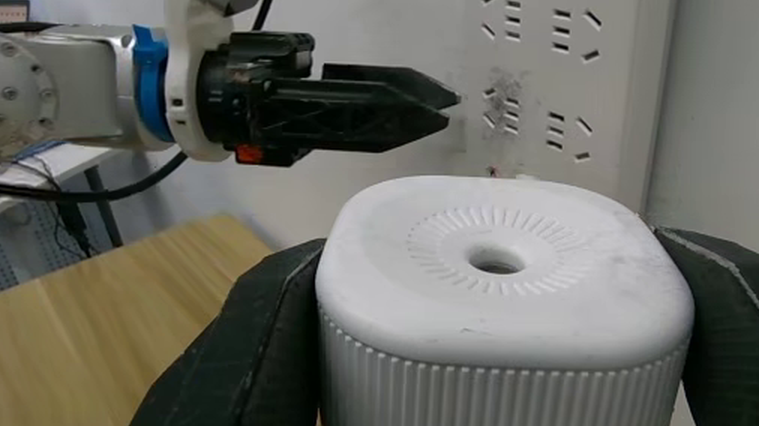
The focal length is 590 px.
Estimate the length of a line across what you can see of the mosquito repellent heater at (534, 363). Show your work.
Physical size ≈ 5.0 cm
Opposite edges: (320, 363), (684, 363)
Apparent size = 684 - 320 = 364 px
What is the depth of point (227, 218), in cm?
60.1
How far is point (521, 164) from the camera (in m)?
0.228
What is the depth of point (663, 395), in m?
0.078
